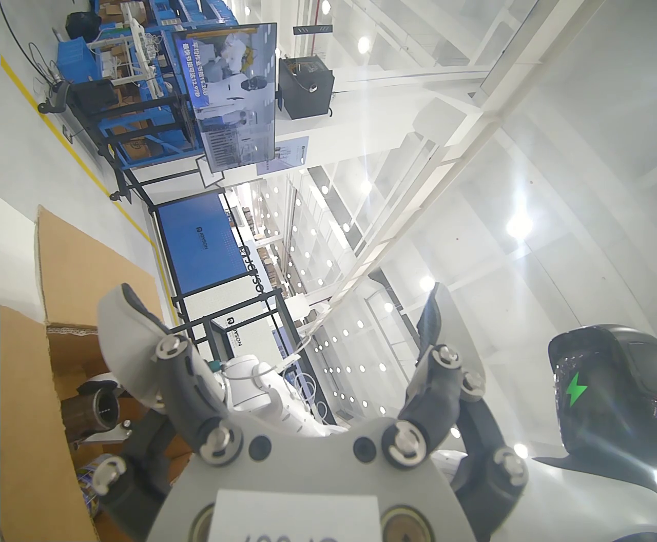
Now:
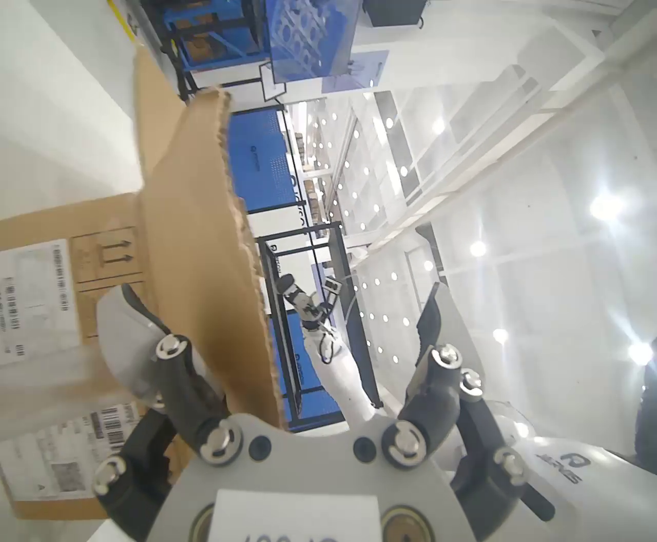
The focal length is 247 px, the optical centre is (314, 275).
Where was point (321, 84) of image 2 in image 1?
[256, 168]
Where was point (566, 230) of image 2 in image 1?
[493, 253]
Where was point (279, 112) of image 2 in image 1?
[220, 194]
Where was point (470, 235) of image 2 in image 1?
[417, 272]
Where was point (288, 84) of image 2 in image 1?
[225, 171]
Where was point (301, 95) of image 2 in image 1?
[238, 179]
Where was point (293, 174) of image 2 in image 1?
[242, 246]
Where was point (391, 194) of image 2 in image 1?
[340, 249]
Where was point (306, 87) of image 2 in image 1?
[242, 172]
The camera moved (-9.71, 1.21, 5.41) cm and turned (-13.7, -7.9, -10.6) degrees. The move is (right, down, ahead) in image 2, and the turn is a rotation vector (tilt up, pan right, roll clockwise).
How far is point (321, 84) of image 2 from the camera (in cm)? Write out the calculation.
Match in image 1: (256, 168)
Lens distortion: small
Without the rotation = (256, 168) rotated by (13.7, 7.9, 10.6) degrees = (314, 84)
Disparity in x = 314 − 321 = -7 px, too small to triangulate
Depth by eye ≈ 305.1 cm
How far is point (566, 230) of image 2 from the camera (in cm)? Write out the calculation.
Match in image 1: (493, 253)
Lens distortion: too large to triangulate
Depth by eye ≈ 352.1 cm
